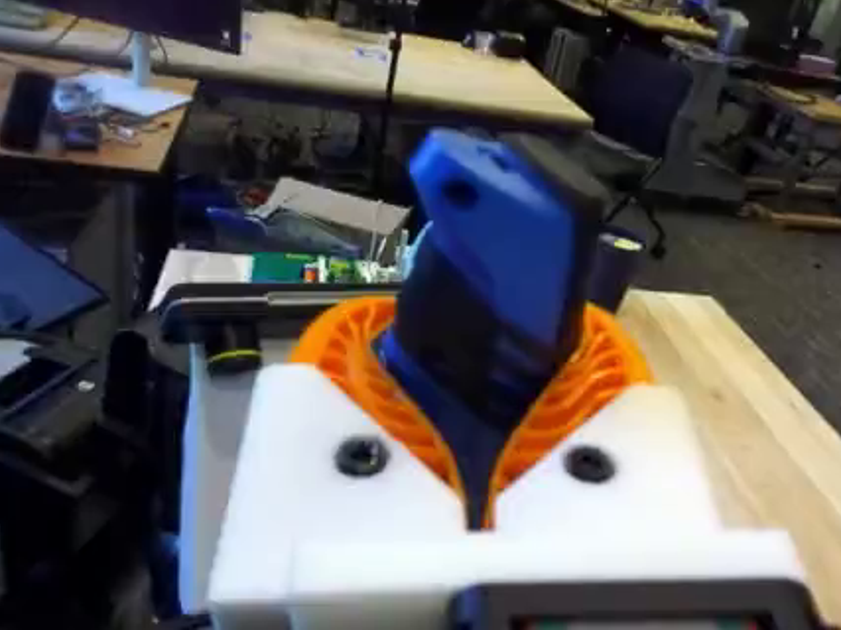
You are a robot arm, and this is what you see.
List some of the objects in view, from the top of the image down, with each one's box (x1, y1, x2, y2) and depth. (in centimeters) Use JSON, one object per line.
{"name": "black office chair", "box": [567, 45, 691, 258], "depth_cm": 370.1}
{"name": "white paper", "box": [75, 73, 191, 118], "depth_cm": 164.7}
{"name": "white paper", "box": [256, 177, 410, 236], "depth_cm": 115.5}
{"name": "white paper", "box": [150, 248, 252, 309], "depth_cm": 86.3}

